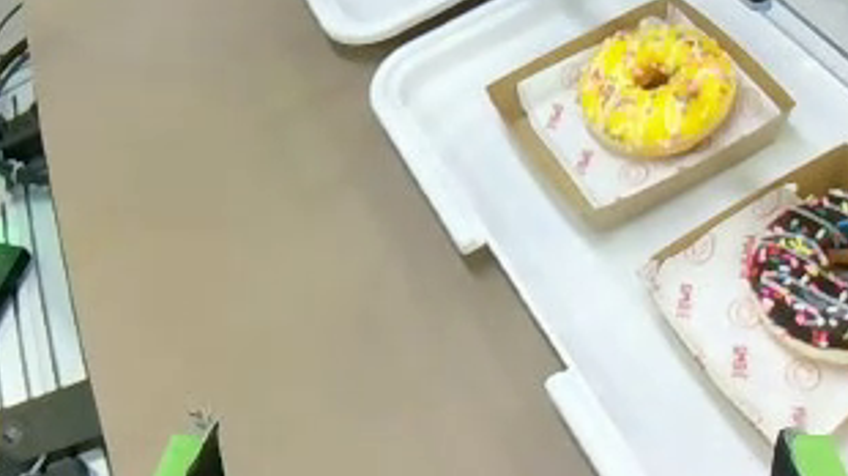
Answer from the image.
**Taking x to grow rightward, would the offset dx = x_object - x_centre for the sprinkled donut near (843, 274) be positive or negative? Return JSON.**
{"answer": "positive"}

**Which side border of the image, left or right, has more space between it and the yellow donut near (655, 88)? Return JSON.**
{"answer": "left"}

